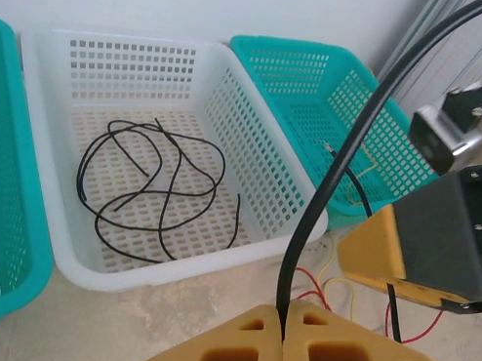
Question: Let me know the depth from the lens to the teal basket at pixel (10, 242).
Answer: The camera is 0.341 metres from the teal basket at pixel (10, 242).

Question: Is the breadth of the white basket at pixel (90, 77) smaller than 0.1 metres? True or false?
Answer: False

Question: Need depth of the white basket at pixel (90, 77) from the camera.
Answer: It's roughly 0.500 metres from the lens.

